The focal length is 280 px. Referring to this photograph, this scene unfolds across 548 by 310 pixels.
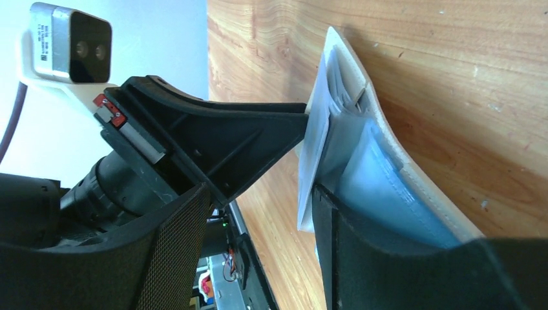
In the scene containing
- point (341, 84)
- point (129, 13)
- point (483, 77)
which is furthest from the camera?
point (129, 13)

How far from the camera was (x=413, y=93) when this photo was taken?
0.389 feet

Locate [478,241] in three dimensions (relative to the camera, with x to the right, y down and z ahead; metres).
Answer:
(0.026, 0.011, 0.034)

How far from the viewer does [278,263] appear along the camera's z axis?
306mm

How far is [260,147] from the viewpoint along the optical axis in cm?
18.0

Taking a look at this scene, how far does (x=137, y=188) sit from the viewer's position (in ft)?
0.598

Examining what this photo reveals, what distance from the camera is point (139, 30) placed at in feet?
1.851

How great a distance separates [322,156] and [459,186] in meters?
0.053

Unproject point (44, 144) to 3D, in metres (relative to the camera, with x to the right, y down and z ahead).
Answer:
(-0.505, -0.019, 0.614)

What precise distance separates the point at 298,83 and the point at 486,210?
0.504ft

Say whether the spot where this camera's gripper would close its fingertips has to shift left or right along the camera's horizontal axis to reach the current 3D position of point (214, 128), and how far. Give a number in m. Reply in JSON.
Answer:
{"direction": "left", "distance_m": 0.030}

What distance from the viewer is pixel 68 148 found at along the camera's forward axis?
635 mm

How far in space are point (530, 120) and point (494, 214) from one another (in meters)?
0.032

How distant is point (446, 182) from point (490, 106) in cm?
3.2

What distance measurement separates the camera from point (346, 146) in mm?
120

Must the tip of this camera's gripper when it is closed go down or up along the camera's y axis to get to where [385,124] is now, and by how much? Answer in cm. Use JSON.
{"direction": "up", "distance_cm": 3.0}

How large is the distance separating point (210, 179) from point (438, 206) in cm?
12.6

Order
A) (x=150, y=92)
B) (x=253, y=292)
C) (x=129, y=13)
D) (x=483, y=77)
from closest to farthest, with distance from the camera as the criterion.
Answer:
(x=483, y=77) < (x=150, y=92) < (x=253, y=292) < (x=129, y=13)

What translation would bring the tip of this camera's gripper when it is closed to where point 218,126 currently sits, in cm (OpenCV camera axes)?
(-2.8, -3.7, 2.7)

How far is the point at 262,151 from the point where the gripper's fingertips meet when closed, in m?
0.038

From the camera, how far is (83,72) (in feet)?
0.570

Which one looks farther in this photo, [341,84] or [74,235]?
[74,235]

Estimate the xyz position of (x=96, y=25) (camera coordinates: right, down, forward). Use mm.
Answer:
(-113, -83, 179)

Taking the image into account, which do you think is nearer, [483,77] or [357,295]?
[357,295]

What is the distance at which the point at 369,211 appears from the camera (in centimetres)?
11.1

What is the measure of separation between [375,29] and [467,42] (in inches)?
1.92

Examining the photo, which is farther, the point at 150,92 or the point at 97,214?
the point at 97,214
